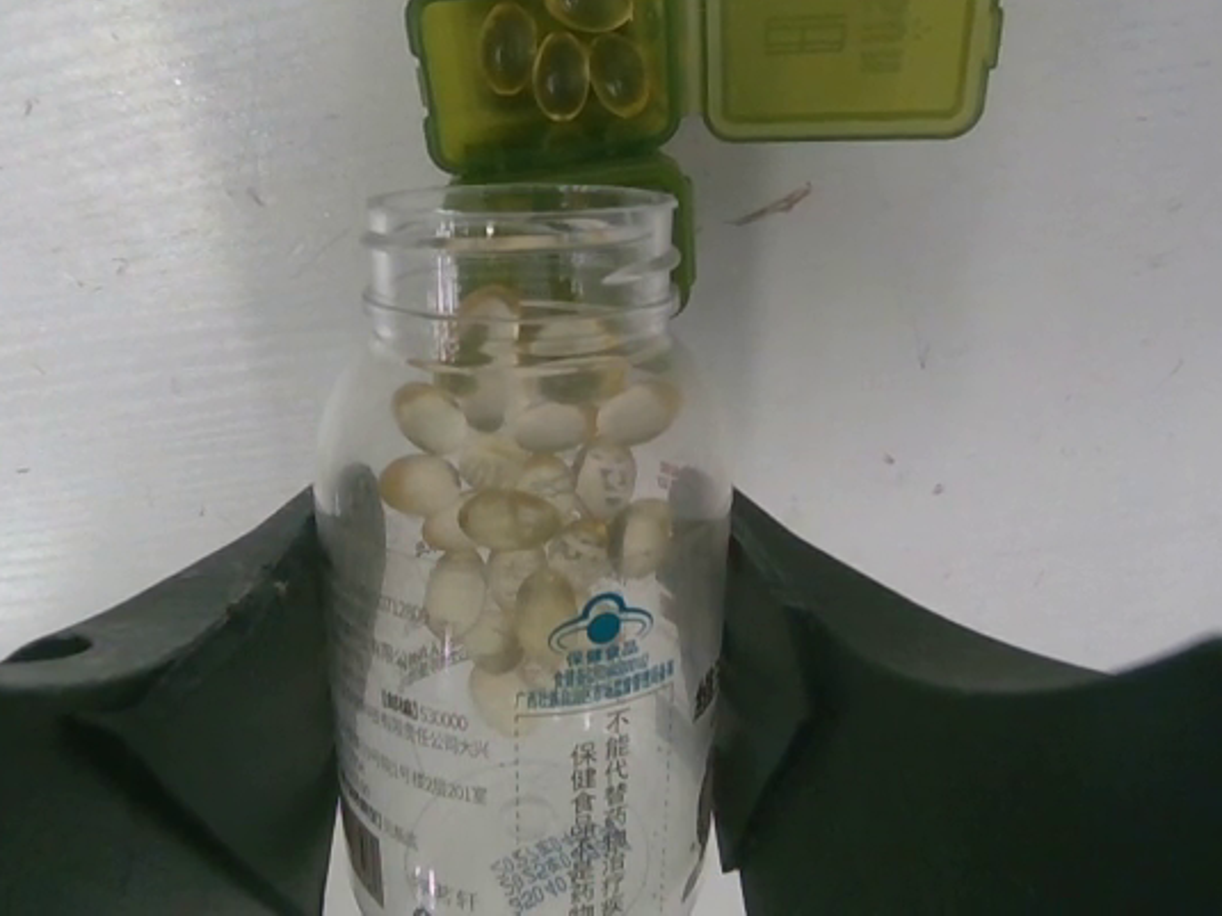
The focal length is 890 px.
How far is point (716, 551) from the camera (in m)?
0.105
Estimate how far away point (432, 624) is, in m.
0.094
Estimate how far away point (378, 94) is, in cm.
15.4
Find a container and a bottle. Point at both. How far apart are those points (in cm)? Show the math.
Container: at (560, 69), depth ≈ 13.5 cm
Bottle: at (524, 492), depth ≈ 9.1 cm
Difference in the image plane ≈ 5.9 cm
Depth difference = 13.5 - 9.1 = 4.4 cm
Total distance = sqrt(difference in the image plane^2 + depth difference^2) = sqrt(5.9^2 + 4.4^2) = 7.4 cm
